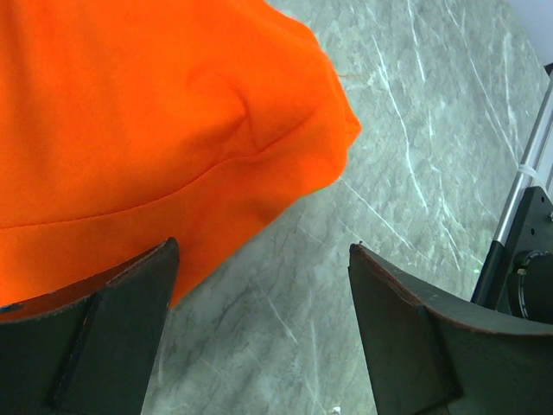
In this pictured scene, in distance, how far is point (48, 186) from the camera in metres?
0.129

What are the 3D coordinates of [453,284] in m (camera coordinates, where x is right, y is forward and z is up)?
(0.134, 0.253, -0.057)

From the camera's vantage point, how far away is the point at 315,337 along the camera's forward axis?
18.8 centimetres

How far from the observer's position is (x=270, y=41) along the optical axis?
16.0 cm

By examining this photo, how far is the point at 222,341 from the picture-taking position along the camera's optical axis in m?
0.161

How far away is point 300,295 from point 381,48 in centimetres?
18.4

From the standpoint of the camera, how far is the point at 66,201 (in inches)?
5.16

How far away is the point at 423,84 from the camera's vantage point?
263mm

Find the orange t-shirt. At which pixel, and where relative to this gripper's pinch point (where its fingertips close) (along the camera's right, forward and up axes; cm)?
(130, 130), offset (-5.6, -0.6, 5.2)

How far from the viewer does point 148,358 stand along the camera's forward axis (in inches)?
4.66

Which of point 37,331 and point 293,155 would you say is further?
point 293,155

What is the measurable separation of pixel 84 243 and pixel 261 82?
105mm

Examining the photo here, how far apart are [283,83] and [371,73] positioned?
10.3 cm

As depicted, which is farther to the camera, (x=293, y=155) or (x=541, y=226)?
(x=541, y=226)

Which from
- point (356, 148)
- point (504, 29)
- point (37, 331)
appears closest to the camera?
point (37, 331)

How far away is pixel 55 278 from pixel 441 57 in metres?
0.309

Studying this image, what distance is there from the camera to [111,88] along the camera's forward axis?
5.65 inches

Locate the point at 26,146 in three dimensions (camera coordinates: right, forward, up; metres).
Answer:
(-0.095, 0.128, 0.024)
